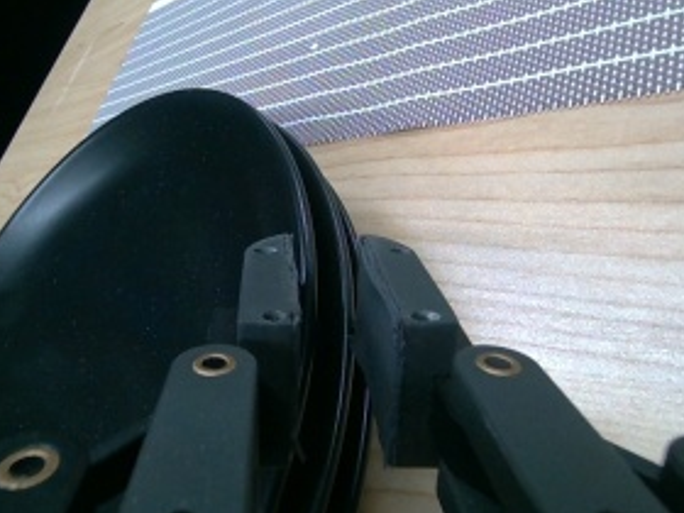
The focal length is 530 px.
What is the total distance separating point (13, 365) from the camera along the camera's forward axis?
8.42 inches

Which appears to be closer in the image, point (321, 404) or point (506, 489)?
point (506, 489)

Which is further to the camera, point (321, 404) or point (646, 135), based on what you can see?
point (646, 135)

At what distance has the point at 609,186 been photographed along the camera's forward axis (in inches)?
5.36

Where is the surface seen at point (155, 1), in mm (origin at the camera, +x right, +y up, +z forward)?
(-145, 198, 394)

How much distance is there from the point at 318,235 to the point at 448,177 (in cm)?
6.7

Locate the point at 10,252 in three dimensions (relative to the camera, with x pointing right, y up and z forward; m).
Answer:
(-0.152, 0.002, 0.228)

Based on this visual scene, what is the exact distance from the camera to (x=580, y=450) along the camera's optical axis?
0.193 feet

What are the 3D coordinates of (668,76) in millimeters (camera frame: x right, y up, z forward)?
(80, 45, 140)

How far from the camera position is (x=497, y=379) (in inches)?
2.75

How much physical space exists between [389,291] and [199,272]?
0.11 metres

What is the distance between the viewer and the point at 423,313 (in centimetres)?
7.8

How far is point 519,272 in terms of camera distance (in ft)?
0.46

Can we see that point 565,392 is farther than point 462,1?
No

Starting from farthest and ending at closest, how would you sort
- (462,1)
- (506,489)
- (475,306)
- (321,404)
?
(462,1) → (475,306) → (321,404) → (506,489)

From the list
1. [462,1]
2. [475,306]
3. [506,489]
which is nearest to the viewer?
[506,489]

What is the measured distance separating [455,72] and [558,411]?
0.14m

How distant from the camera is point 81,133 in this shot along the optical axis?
0.36 meters

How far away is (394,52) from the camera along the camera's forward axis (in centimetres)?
20.3

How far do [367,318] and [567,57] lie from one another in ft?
0.38

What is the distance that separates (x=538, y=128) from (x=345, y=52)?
0.321ft

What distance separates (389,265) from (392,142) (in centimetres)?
10.1

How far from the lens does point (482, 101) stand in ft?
0.56
